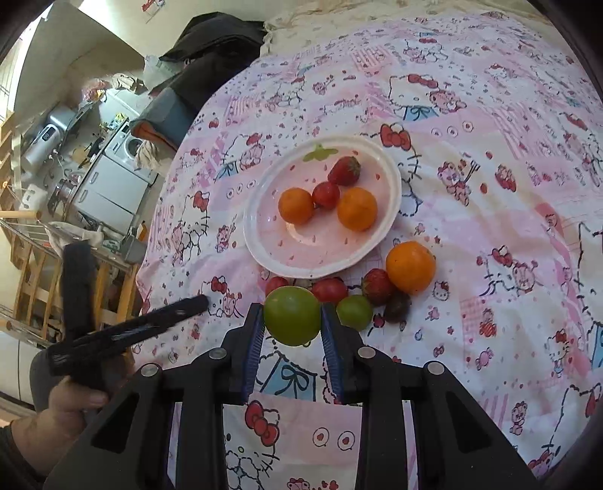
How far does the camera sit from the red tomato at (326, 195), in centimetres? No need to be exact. 25 cm
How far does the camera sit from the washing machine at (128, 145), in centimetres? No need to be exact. 205 cm
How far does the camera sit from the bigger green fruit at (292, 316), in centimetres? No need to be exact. 11 cm
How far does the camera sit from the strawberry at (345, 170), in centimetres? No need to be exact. 25 cm
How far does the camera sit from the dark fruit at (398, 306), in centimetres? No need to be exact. 17 cm
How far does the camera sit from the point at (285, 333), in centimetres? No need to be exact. 11 cm
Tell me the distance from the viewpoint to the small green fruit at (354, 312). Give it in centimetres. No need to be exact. 18 cm
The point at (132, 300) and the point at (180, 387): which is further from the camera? the point at (132, 300)
